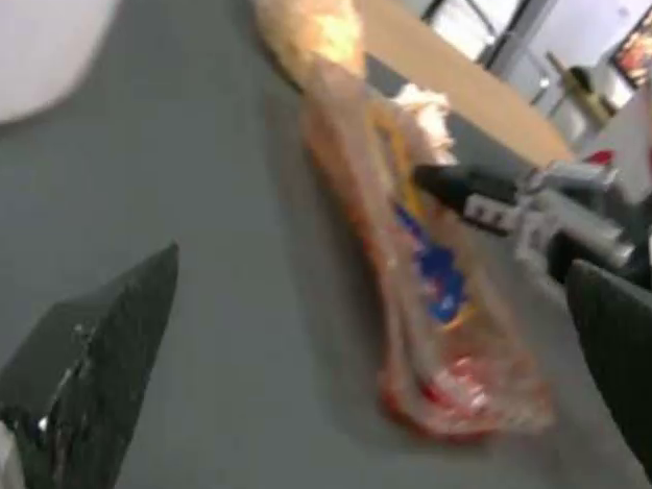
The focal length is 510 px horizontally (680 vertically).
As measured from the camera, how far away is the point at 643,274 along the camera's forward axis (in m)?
0.247

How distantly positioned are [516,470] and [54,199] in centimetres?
24.5

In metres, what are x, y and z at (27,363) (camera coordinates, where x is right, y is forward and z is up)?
(-0.051, 0.085, -0.015)

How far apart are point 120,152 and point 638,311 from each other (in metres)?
0.210

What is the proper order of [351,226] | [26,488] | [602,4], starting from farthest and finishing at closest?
[602,4], [351,226], [26,488]

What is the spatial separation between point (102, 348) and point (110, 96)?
18.4 cm

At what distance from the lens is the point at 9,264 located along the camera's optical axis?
0.560 feet

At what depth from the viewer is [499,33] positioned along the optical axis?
2.788 m

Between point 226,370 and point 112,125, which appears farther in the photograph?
point 112,125

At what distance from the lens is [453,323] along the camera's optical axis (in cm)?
25.0

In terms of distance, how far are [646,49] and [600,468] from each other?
1.457 meters

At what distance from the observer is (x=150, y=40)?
0.303 m

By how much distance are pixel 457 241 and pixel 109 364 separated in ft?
0.768

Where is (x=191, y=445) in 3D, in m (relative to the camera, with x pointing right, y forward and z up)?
(-0.046, 0.171, -0.052)

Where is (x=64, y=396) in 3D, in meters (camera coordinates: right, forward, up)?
(-0.042, 0.081, -0.018)

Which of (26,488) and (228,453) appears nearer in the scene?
(26,488)

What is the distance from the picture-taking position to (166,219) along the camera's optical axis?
225mm

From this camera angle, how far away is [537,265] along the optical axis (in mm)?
273

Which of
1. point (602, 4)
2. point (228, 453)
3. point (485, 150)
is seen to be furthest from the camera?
point (602, 4)

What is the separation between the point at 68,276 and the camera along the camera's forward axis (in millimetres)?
181

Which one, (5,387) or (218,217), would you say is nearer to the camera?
(5,387)

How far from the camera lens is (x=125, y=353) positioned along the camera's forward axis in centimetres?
10.3

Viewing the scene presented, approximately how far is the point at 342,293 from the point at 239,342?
0.075m
